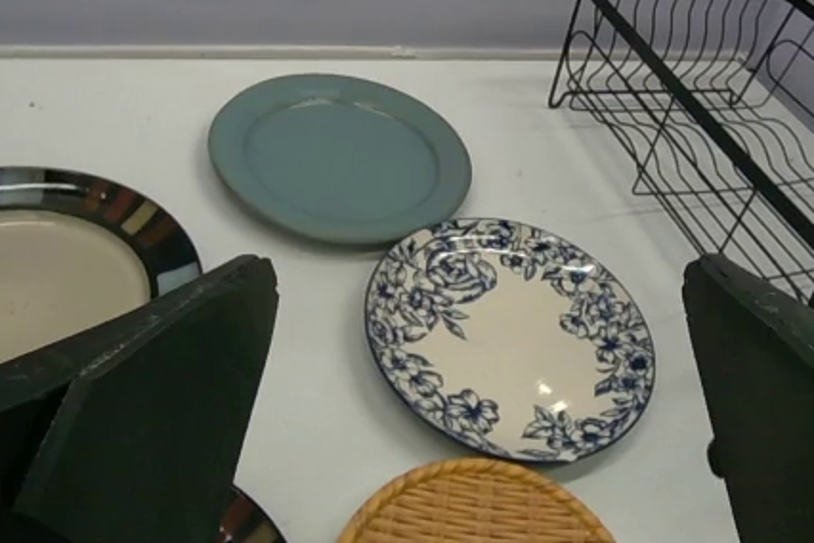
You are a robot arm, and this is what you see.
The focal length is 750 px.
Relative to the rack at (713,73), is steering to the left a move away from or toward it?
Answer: away from
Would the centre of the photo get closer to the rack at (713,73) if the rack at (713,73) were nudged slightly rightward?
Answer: no
